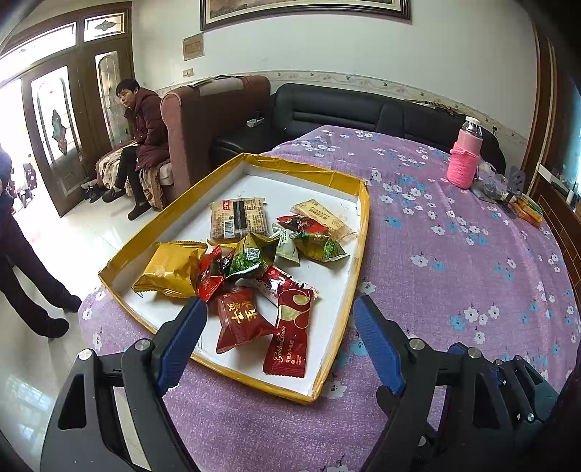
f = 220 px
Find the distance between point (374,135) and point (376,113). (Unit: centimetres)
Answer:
83.6 cm
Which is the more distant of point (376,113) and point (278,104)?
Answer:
point (278,104)
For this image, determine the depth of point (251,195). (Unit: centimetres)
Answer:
35.2 cm
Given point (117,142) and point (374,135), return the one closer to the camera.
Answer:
point (374,135)
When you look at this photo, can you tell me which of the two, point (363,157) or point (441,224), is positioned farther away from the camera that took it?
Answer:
point (363,157)
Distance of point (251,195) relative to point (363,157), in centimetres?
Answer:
33.1 cm
